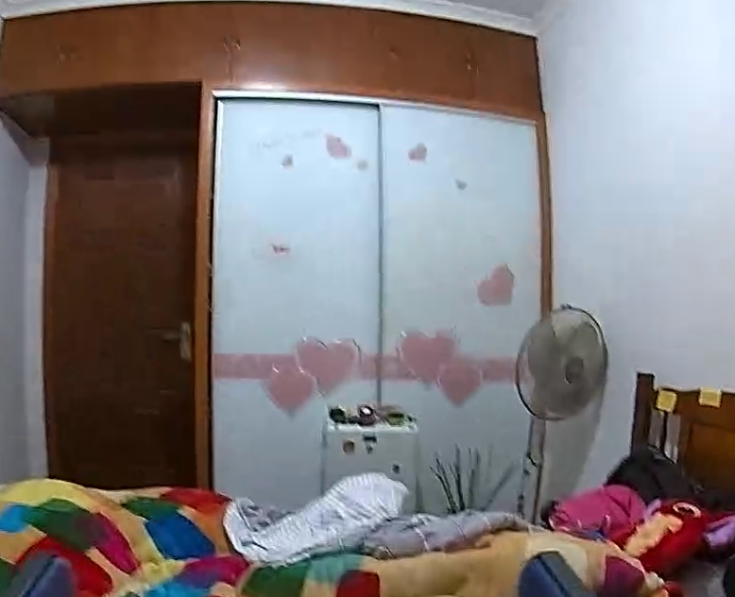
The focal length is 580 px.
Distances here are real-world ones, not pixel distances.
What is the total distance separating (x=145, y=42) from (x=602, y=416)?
248.6cm

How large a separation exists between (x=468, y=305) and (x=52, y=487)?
189.5 cm

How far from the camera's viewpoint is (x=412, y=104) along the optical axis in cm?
253.9

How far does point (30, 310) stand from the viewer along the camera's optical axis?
272.2cm

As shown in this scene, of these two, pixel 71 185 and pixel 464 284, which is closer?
pixel 464 284

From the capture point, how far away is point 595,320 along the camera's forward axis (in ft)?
7.39

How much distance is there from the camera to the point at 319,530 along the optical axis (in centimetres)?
121.0

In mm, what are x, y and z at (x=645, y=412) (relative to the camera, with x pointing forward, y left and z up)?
(1773, -945, -343)

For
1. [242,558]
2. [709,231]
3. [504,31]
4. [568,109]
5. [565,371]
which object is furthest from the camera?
[504,31]

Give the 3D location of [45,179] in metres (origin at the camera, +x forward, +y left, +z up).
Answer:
(2.779, 1.708, 0.711)

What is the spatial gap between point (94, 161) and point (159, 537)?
7.871 feet

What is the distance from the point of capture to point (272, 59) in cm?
241.2

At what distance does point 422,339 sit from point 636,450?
109.7 cm

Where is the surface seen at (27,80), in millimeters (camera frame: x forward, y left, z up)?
(2184, 1474, 1061)

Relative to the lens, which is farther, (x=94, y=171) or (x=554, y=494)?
(x=94, y=171)

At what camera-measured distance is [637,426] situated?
5.888ft

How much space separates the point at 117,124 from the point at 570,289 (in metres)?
2.34

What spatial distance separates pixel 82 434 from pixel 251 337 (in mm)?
1215

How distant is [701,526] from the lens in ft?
3.58

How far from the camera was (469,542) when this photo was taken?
1034mm

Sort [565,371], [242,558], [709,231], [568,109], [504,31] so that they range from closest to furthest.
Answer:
1. [242,558]
2. [709,231]
3. [565,371]
4. [568,109]
5. [504,31]

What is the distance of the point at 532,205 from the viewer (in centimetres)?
264.5

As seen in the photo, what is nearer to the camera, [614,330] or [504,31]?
[614,330]
